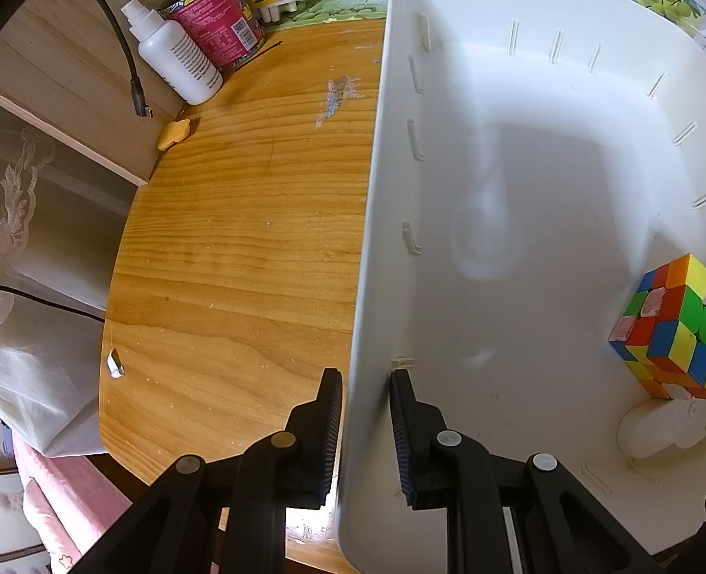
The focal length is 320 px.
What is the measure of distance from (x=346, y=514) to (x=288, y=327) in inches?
3.95

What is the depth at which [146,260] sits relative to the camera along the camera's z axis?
201mm

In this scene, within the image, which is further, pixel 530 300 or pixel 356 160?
pixel 356 160

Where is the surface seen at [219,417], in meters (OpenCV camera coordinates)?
(-0.080, 0.077, 0.164)

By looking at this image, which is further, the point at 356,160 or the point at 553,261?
the point at 356,160

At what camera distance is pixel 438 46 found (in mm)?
177

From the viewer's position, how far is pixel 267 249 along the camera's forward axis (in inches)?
6.96

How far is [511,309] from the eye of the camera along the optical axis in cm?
14.3

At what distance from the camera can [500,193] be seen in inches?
6.17

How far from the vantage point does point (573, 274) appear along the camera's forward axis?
138mm

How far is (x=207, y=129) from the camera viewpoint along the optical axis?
21.3 centimetres

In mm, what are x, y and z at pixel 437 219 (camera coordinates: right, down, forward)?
(44, -36, 160)

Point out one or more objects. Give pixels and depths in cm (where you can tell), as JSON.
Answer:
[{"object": "spray bottle", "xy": [178, 54]}, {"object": "white plastic bin", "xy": [516, 111], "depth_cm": 16.6}, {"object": "colourful puzzle cube", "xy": [677, 326]}]

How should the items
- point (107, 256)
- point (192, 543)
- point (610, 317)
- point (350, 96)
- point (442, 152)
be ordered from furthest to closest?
1. point (107, 256)
2. point (350, 96)
3. point (442, 152)
4. point (610, 317)
5. point (192, 543)

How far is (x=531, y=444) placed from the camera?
0.405ft

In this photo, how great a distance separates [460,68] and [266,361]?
233mm

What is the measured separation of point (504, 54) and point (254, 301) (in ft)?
0.853

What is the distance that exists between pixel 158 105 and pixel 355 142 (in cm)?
18.8
